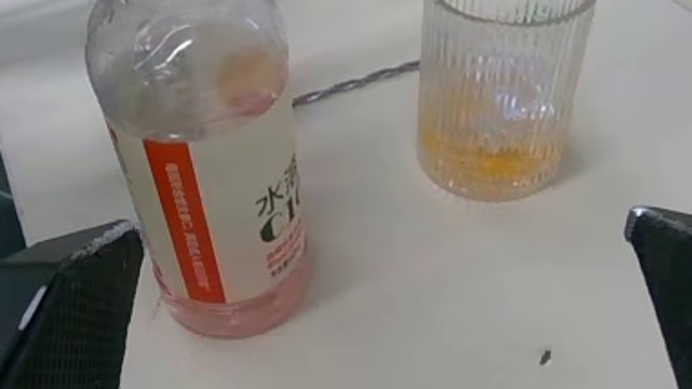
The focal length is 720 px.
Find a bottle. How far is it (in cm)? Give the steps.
Pixel: (184, 46)
Edges: (88, 58), (281, 30)
Apparent size = √((281 - 88)² + (58 - 30)²) = 195 px
Physical size ≈ 5.6 cm
Depth = focal length × physical size / apparent size = 720 × 5.6 / 195 = 20.7 cm
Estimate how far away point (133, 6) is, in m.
0.19
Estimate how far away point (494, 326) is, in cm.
27.8
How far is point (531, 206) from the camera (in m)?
0.32
